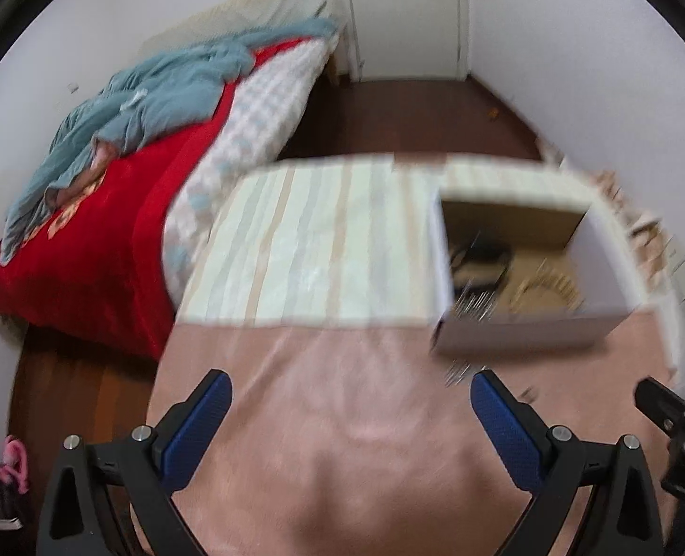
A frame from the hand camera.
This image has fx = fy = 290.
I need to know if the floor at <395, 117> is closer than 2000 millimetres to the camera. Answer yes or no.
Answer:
yes
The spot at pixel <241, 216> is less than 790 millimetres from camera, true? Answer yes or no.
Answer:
yes
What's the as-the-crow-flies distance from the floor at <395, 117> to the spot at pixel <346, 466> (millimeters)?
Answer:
1619
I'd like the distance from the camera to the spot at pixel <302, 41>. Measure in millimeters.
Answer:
1112
